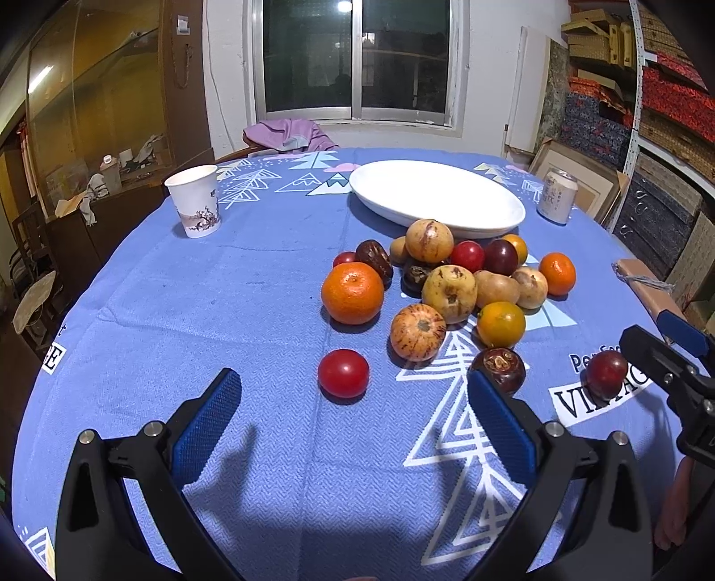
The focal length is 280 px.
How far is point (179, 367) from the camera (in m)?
0.175
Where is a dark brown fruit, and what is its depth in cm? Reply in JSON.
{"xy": [499, 369], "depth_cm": 15.6}
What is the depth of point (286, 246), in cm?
29.8
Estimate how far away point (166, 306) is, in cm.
22.1
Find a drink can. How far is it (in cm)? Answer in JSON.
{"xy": [557, 197], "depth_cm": 35.2}
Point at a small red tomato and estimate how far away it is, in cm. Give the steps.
Location: (343, 373)
Edge pixels: (317, 374), (369, 374)
Size in pixels = 369 - 317 = 52 px
Physical size ~ 3.1 cm
Distance from the camera = focal length * physical size / size in pixels = 280 * 3.1 / 52 = 16.7 cm
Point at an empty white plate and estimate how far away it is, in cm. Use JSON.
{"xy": [438, 197], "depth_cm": 39.6}
